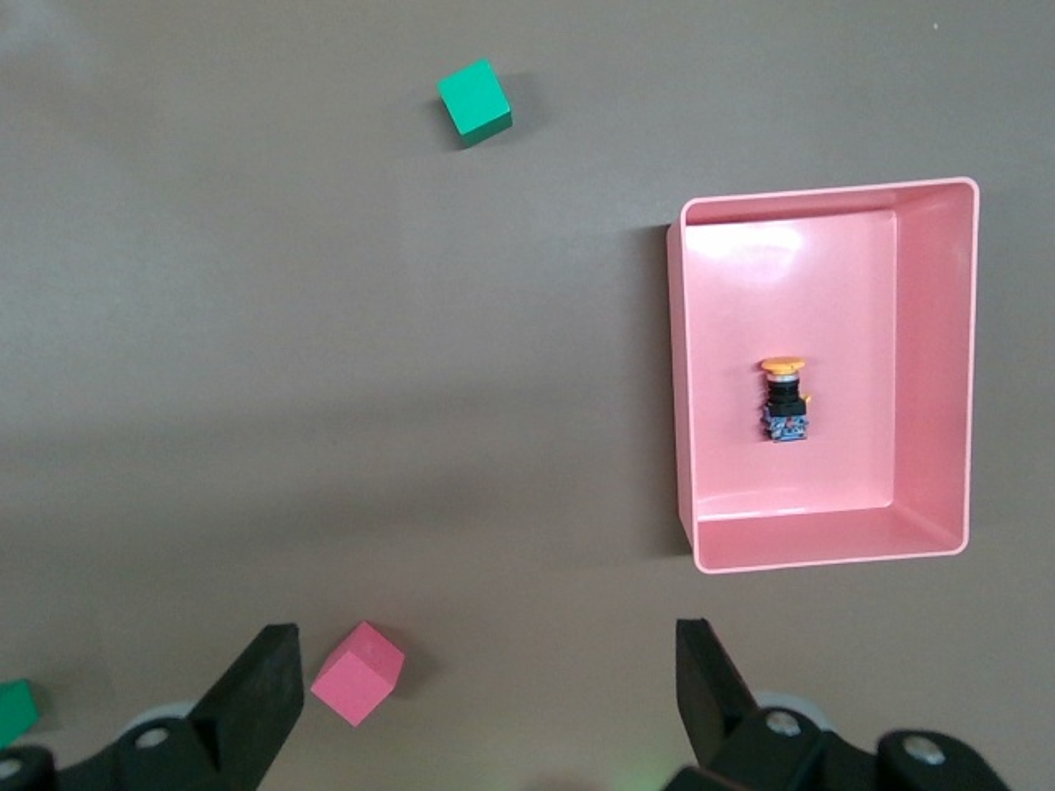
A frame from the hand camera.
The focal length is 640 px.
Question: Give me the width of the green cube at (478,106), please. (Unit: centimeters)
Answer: 4.9 centimetres

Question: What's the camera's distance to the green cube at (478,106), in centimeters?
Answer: 54.3 centimetres

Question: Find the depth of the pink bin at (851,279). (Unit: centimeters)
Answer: 61.7 centimetres

